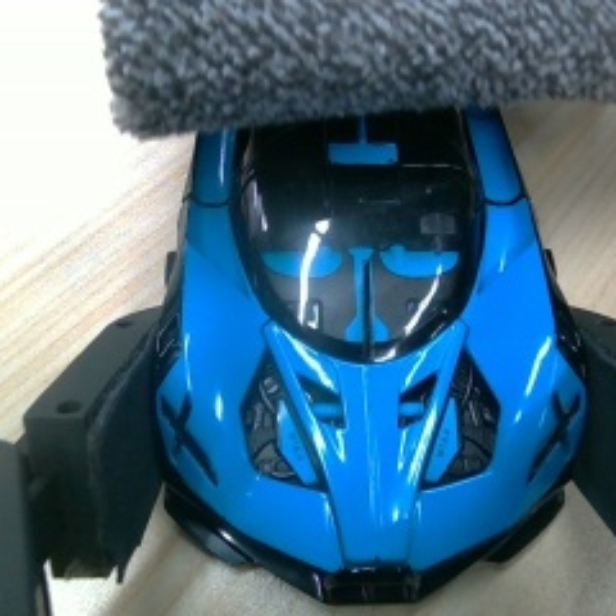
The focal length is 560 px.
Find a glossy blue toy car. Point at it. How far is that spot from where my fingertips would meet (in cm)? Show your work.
Where the fingertips would meet: pixel (353, 345), depth ≈ 11.4 cm
Glossy blue toy car: pixel (370, 368), depth ≈ 7.8 cm
Forward = object depth − fingertip depth = 7.8 − 11.4 = -3.6 cm
Right of the fingertips ≈ 0.0 cm
Down from the fingertips ≈ 0.1 cm
Distance = √(forward² + right² + down²) = √((-3.6)² + 0.0² + 0.1²) = 3.6 cm
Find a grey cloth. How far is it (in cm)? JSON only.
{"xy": [219, 62], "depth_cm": 7.7}
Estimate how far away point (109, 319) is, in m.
0.12
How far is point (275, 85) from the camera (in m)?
0.08
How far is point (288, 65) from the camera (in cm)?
7.9
